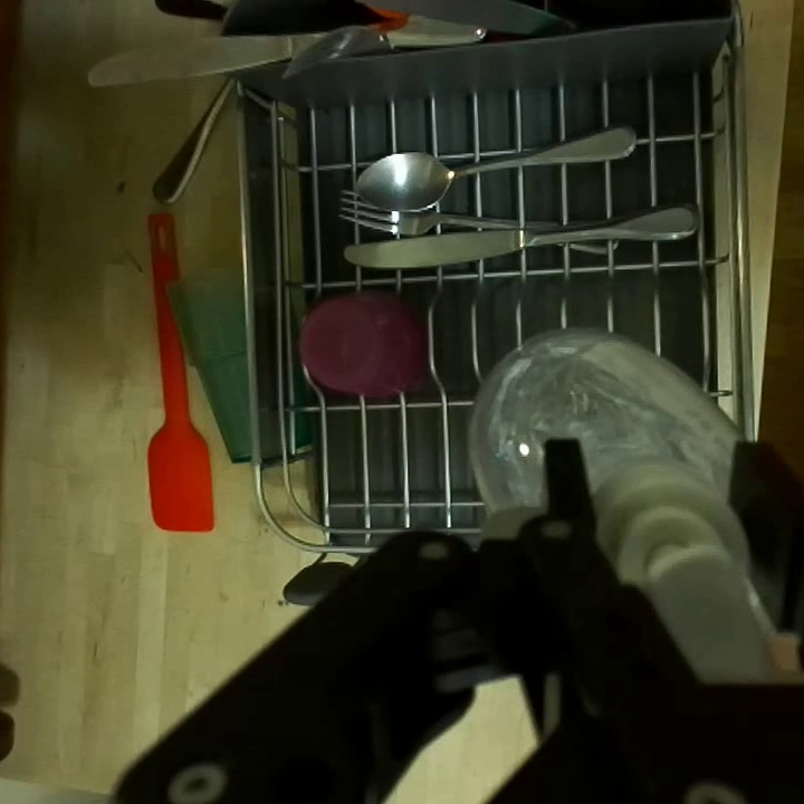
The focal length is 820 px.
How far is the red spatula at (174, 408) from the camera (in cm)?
67.0
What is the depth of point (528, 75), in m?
0.531
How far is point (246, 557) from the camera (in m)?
0.669
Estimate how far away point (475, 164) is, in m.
0.569
